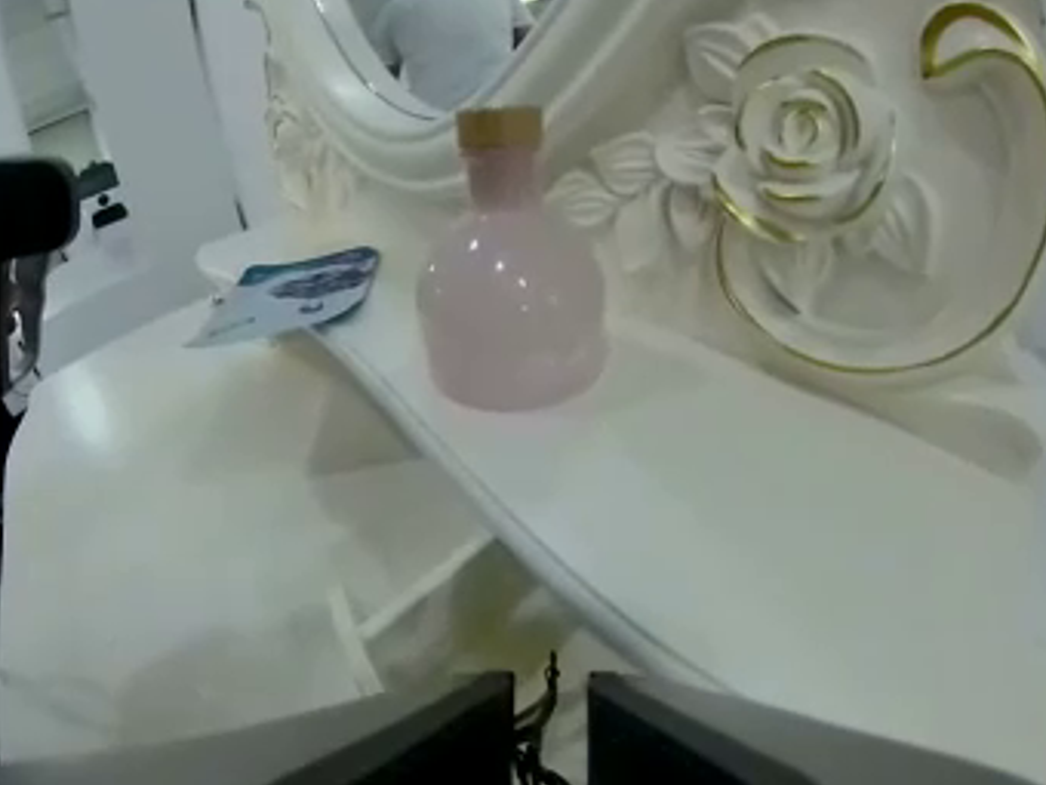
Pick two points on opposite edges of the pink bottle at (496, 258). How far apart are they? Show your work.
Real size ≈ 6.2 cm
Endpoints: (429, 258), (592, 258)
Size in pixels = 592 − 429 = 163 px
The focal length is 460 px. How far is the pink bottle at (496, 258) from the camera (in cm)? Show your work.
Distance = focal length × real size / size in pixels = 460 × 6.2 / 163 = 17.5 cm
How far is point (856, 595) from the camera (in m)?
0.12
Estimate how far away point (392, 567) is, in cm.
23.2
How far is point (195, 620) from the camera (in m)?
0.20
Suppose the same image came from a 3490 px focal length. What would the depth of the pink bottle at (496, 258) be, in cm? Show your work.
Distance = focal length × real size / size in pixels = 3490 × 6.2 / 163 = 132.7 cm
